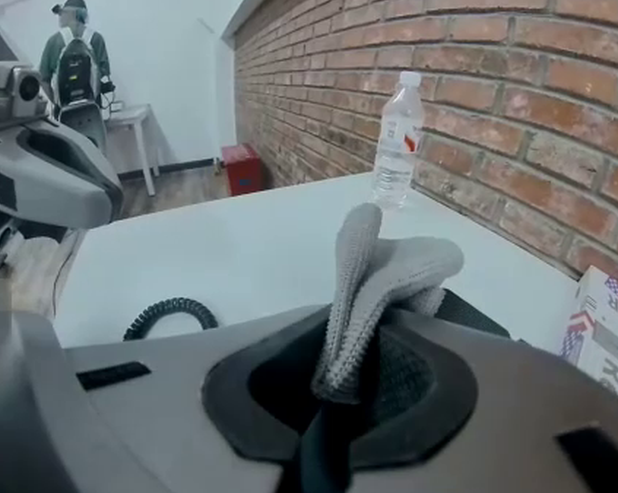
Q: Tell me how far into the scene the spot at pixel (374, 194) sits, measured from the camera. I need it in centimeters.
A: 37.6 cm, roughly.
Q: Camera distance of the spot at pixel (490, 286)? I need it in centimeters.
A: Depth: 22.4 cm.
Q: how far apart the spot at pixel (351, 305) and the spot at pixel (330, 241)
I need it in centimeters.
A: 21.1 cm
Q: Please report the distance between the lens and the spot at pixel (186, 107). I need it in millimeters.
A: Around 1967 mm.
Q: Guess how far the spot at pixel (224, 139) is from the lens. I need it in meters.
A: It's about 2.301 m away.
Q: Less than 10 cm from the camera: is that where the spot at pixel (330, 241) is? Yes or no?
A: no
